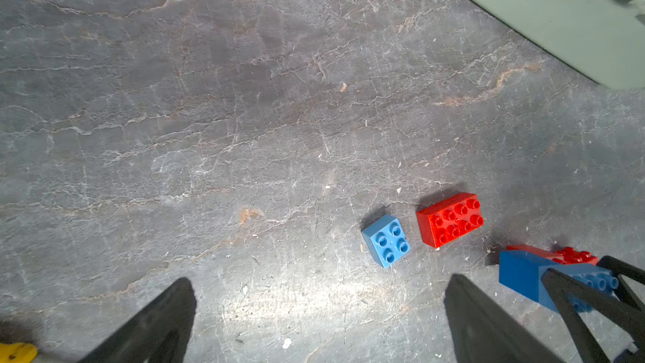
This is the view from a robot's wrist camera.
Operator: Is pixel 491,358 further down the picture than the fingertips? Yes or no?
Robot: Yes
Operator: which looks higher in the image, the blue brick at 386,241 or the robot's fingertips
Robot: The blue brick at 386,241
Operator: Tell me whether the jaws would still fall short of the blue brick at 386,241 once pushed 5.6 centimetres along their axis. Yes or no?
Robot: Yes
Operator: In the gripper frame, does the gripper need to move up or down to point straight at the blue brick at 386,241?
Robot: Down
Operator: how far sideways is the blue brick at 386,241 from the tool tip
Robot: Right 0.062 metres
